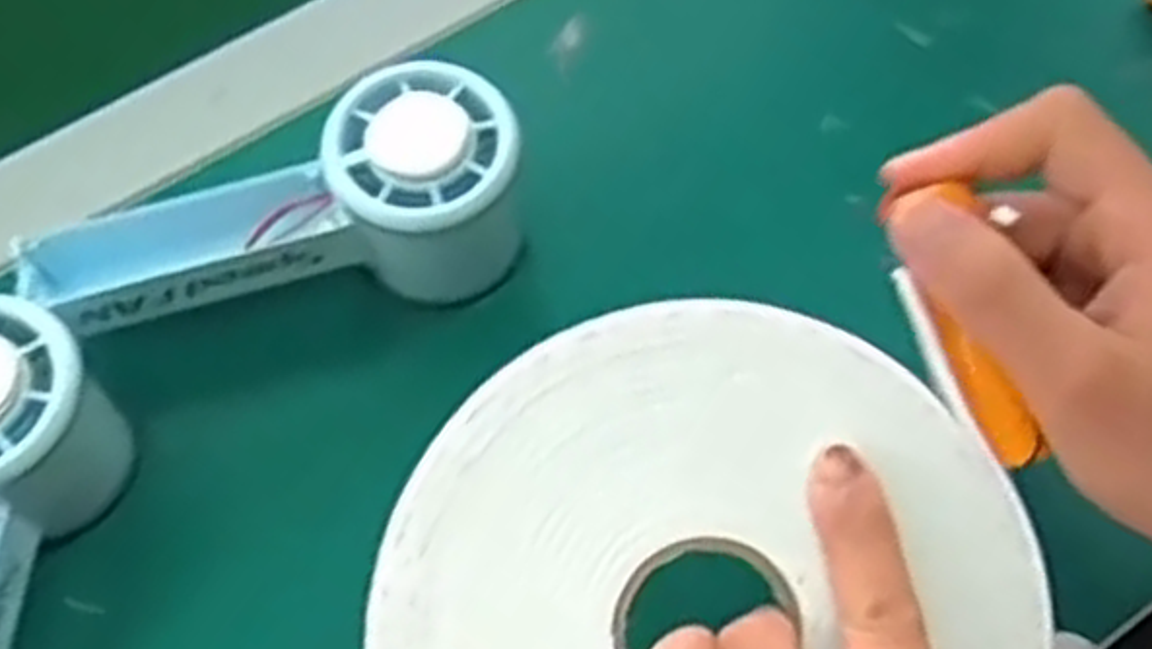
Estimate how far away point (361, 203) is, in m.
0.383
